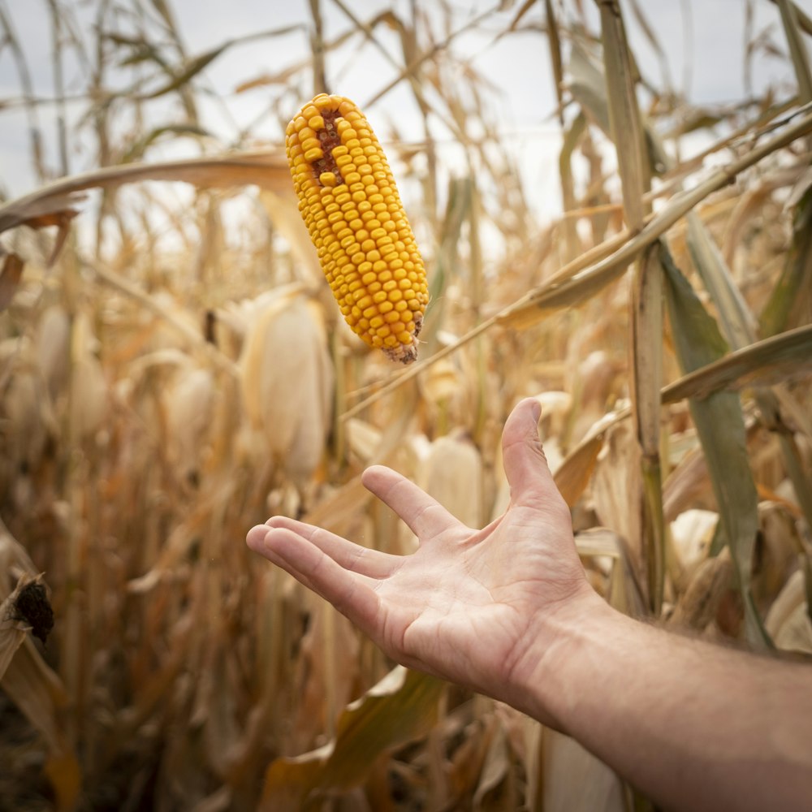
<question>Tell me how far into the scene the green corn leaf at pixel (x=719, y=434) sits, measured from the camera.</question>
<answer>0.805 metres</answer>
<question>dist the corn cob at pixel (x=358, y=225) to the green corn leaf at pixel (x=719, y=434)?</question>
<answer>0.376 metres</answer>
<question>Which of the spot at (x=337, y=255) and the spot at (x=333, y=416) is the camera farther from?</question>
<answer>The spot at (x=333, y=416)</answer>
